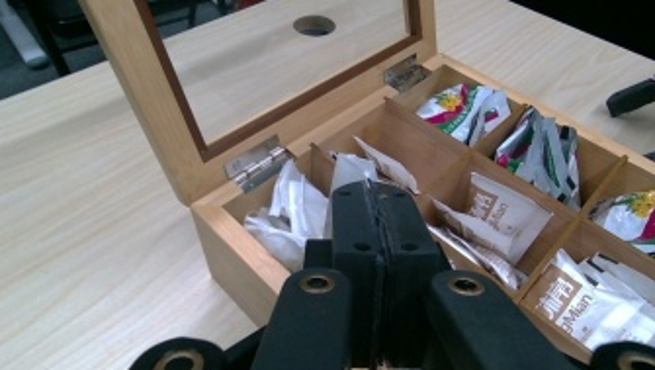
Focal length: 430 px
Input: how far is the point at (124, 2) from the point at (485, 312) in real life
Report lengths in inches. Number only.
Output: 7.4
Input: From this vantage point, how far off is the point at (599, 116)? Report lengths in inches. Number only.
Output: 16.2
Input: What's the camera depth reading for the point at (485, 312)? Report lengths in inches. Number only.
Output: 2.6
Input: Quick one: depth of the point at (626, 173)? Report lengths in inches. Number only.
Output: 10.5
